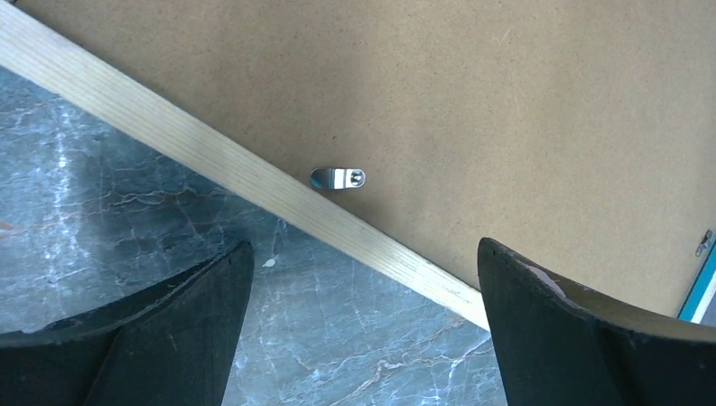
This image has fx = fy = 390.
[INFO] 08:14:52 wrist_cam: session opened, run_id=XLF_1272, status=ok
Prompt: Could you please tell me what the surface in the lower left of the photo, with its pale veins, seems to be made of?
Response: It seems to be made of blue-grey marble or a similar veined stone.

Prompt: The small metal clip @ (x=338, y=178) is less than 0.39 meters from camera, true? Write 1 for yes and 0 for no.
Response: 1

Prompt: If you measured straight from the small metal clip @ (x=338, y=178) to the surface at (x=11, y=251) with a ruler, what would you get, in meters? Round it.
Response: Best guess: 0.11 meters.

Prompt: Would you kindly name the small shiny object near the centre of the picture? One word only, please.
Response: Clip

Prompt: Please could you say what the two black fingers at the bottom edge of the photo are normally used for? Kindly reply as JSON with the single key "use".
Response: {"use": "gripping and holding objects"}

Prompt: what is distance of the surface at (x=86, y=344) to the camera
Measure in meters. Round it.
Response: Looks like 0.06 meters.

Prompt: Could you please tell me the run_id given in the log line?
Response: The run_id in the log line is XLF_1272.

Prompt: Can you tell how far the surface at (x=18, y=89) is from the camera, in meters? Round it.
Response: 0.12 meters or so.

